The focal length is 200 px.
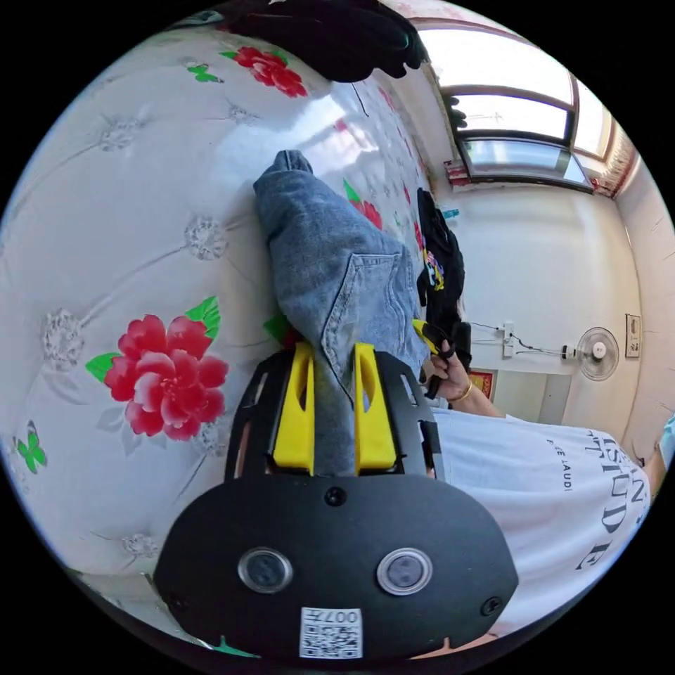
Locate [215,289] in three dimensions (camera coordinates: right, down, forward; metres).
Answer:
(-0.071, -0.030, 0.096)

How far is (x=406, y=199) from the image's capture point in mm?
729

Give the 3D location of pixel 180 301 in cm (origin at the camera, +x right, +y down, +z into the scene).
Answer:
(-8.3, -2.1, 8.0)

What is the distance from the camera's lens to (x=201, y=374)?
0.296ft

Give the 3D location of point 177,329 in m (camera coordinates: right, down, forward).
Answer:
(-0.083, -0.007, 0.080)

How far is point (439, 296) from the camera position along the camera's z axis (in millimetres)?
1035

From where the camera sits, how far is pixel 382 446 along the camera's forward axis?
0.218ft

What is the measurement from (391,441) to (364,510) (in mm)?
30

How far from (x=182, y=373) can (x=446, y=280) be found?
50.83 inches

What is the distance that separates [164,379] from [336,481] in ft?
0.30

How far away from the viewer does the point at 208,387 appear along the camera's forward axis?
9.3 centimetres

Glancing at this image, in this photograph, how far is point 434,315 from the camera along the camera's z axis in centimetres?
102.7

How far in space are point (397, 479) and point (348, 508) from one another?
17mm

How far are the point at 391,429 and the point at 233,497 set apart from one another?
0.06 meters

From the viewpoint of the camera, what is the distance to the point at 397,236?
55.2cm

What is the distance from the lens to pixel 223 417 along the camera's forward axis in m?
0.10

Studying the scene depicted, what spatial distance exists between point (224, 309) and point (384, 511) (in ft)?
0.39

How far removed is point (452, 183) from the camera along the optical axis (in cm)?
204.0
